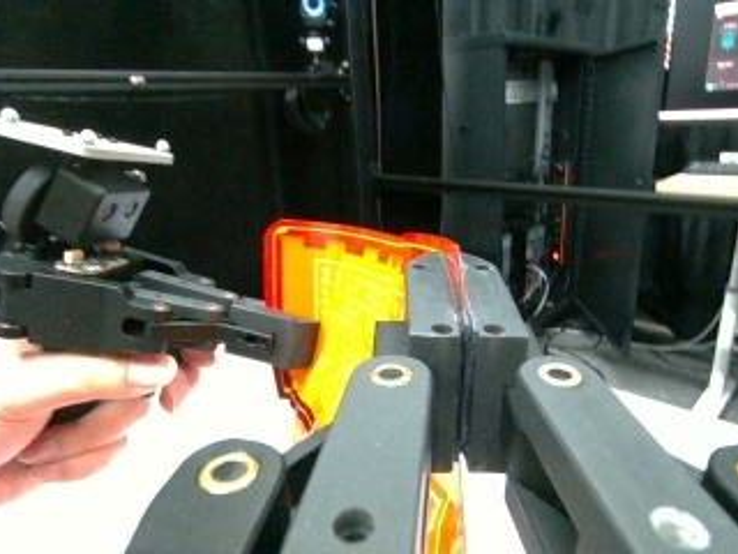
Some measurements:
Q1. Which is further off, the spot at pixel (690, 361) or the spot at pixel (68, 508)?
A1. The spot at pixel (690, 361).

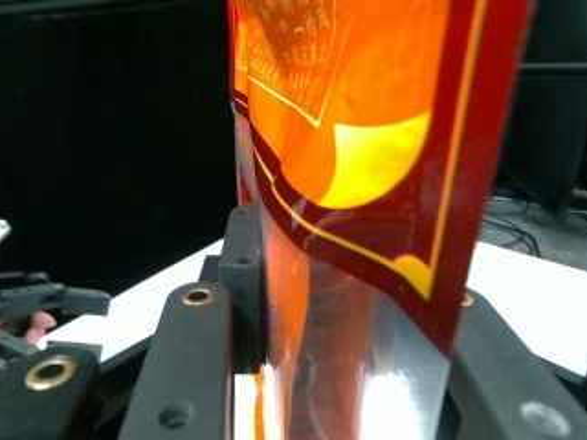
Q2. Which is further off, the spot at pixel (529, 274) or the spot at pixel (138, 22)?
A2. The spot at pixel (138, 22).

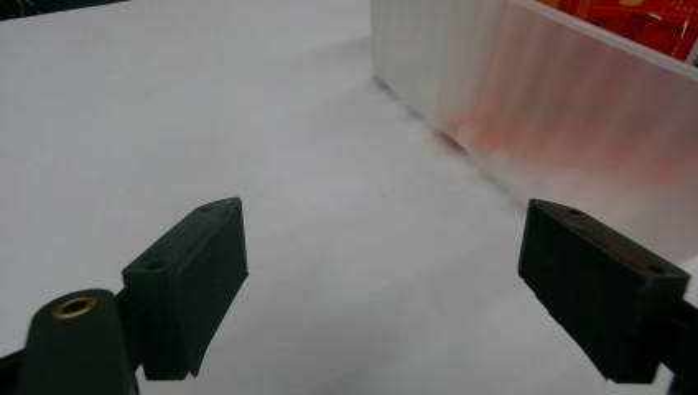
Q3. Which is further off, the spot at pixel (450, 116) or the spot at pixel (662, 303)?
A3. The spot at pixel (450, 116).

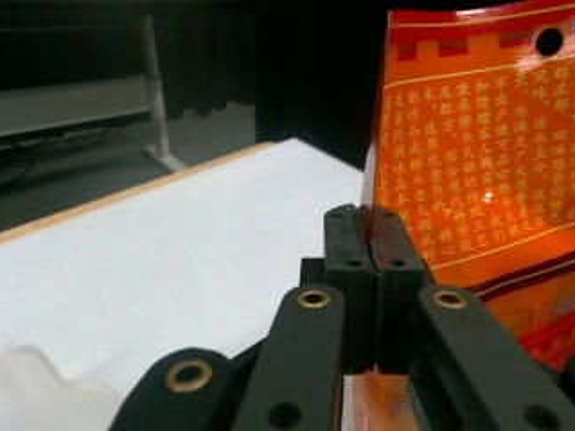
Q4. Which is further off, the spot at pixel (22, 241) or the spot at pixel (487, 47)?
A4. The spot at pixel (22, 241).

